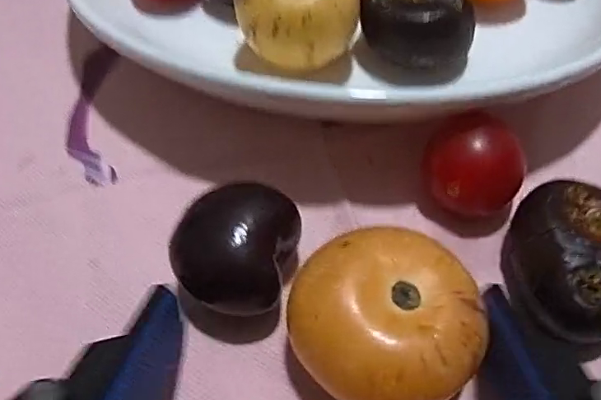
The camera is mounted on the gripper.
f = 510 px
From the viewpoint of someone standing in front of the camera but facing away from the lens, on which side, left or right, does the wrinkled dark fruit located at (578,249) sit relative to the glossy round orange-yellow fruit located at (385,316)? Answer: Right.
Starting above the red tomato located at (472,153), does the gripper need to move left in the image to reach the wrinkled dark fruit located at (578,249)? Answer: No.
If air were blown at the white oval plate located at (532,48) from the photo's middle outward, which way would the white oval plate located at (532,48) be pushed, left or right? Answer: Right.
